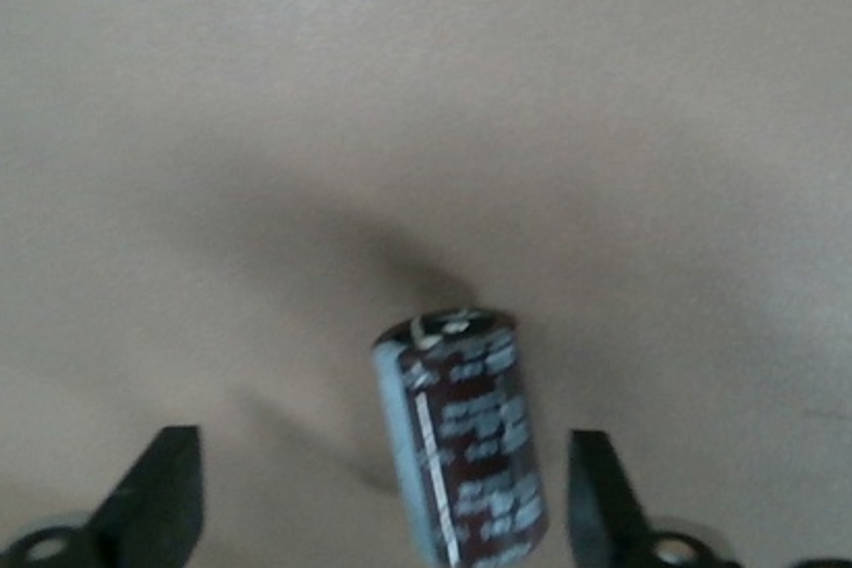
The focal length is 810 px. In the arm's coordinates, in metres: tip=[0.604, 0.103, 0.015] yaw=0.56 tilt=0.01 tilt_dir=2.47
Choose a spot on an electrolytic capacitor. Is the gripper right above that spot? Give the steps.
Electrolytic capacitor: at (461, 440)
Spot straight below the gripper: (389, 445)
Error right in the picture ~ 0.016 m
Error up in the picture ~ 0.012 m
Picture right, in the arm's axes = (cos(yaw), sin(yaw)) = (cos(0.56), sin(0.56)) = (0.847, 0.531)
Picture up, in the arm's axes = (-sin(yaw), cos(yaw)) = (-0.531, 0.847)
Move = error right * picture right + error up * picture up = 0.016 * (0.847, 0.531) + 0.012 * (-0.531, 0.847) = (0.007, 0.019) m
Goal = tip + move = (0.604, 0.103) + (0.007, 0.019) = (0.611, 0.122) m
Length of the move = sqrt(0.007**2 + 0.019**2) = 0.02025 m
Lined up (within 0.02 m)? 0.02025 >= 0.02, so no
